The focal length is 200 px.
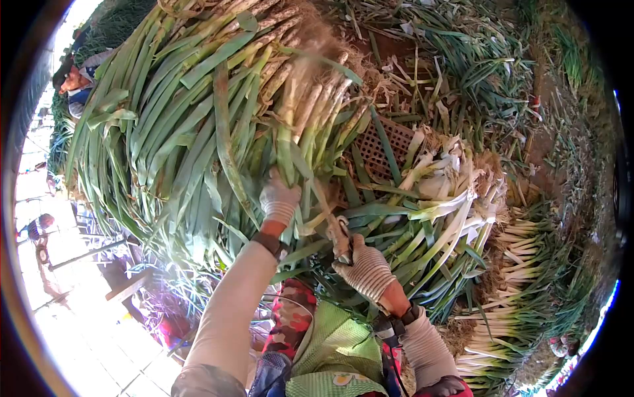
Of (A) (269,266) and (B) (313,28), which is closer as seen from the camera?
(A) (269,266)

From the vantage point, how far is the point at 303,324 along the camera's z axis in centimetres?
50.1

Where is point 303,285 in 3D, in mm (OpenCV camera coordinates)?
(-60, 340, 675)

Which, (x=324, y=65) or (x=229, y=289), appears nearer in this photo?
(x=229, y=289)

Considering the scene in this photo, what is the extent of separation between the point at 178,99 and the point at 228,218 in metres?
0.332

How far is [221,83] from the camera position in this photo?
32.1 cm

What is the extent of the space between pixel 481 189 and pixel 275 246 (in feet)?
2.265

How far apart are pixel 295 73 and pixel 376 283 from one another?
19.05 inches

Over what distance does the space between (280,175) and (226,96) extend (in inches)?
8.23

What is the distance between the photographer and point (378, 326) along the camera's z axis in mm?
262

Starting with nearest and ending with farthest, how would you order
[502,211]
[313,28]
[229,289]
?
[229,289], [313,28], [502,211]

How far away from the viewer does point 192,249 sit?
0.444 meters

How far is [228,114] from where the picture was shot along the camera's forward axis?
330mm

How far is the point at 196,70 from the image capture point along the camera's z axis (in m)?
0.290

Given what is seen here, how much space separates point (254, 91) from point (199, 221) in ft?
1.017

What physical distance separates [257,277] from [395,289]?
23.6 cm

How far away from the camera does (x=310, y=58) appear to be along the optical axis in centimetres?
45.9

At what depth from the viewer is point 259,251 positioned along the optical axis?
33.2cm

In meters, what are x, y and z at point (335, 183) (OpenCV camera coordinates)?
(0.052, -0.025, 0.695)

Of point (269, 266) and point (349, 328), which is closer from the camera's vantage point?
point (269, 266)

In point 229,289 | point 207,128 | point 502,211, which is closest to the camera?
point 229,289

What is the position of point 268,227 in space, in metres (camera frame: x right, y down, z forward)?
(-0.100, 0.072, 0.381)

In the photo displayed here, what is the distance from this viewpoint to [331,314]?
0.573 metres
